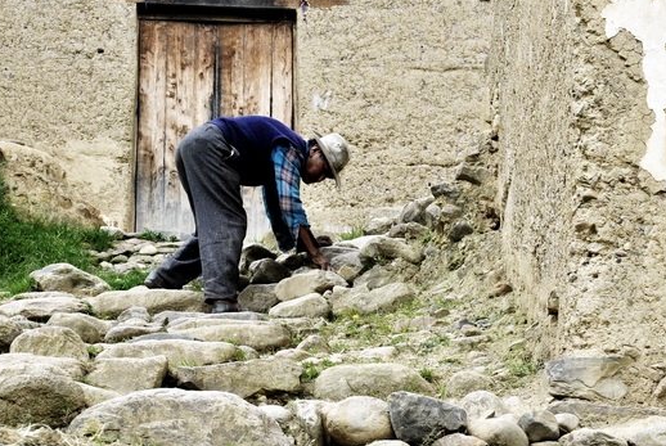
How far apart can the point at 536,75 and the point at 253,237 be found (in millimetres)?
5065

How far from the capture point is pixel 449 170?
9971 millimetres

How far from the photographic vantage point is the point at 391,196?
9.96 metres

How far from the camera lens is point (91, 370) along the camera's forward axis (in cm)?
436

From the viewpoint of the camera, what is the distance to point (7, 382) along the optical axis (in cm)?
387

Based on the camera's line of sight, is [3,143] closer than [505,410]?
No

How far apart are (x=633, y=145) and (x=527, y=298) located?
1019mm

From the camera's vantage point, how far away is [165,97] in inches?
400

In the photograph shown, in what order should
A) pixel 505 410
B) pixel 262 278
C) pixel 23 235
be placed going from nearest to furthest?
pixel 505 410 → pixel 262 278 → pixel 23 235

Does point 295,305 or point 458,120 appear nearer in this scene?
point 295,305

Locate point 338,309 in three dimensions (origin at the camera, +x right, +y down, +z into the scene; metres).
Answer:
(0.03, 0.39, 6.31)

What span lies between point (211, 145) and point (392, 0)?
3.78 metres

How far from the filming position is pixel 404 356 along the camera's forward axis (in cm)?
531

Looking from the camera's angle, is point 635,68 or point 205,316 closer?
point 635,68

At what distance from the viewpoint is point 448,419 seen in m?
3.96

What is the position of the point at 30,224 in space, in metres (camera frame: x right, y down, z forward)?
(-1.92, 0.01, 8.69)

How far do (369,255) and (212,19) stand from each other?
382cm

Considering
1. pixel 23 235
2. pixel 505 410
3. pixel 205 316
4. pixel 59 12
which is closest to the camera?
pixel 505 410

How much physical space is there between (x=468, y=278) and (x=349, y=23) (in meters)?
4.32

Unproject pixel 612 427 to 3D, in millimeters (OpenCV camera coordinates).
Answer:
(843, 616, 4209)

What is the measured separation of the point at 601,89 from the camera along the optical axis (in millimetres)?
4495

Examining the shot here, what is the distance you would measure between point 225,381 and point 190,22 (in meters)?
6.14

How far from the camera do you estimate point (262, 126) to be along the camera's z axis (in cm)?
703
